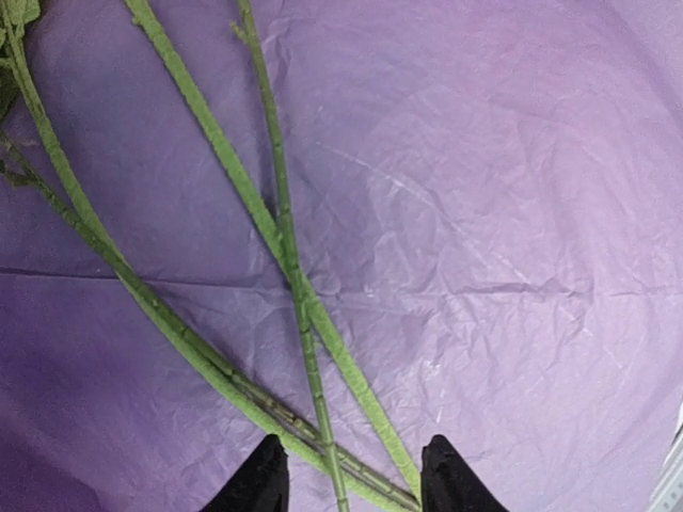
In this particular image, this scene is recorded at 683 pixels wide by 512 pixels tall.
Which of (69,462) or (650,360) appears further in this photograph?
(650,360)

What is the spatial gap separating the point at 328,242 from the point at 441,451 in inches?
3.69

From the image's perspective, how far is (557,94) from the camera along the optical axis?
0.490ft

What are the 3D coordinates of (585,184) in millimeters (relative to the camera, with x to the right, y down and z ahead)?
(117, -41, 151)

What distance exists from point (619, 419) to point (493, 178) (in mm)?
166

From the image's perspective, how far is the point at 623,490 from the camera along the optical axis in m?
0.170

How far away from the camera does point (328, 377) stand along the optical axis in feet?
0.494

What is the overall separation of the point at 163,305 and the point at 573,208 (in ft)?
0.637

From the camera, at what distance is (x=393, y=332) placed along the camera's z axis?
0.495 feet

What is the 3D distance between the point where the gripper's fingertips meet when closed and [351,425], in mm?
62

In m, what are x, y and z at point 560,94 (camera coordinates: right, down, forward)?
(0.108, -0.088, 0.149)

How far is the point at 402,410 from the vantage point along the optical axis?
0.503 ft

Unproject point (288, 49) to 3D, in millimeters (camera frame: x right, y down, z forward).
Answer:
(-29, -99, 143)

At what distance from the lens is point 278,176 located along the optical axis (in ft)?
0.478

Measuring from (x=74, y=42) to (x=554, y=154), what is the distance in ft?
0.871

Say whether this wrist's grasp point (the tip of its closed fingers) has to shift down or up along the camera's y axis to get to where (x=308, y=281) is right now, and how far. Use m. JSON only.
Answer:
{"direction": "up", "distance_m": 0.047}

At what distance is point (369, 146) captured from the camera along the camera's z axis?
0.147m

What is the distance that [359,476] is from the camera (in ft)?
0.503

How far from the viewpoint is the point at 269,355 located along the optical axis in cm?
14.8

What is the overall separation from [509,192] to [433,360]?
83mm

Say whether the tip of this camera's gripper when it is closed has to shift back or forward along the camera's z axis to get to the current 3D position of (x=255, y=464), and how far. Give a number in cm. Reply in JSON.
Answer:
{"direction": "back", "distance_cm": 1.9}

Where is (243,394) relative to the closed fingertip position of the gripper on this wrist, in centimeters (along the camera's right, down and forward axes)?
(-4.8, 0.3, 5.1)

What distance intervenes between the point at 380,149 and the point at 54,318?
17.7 cm
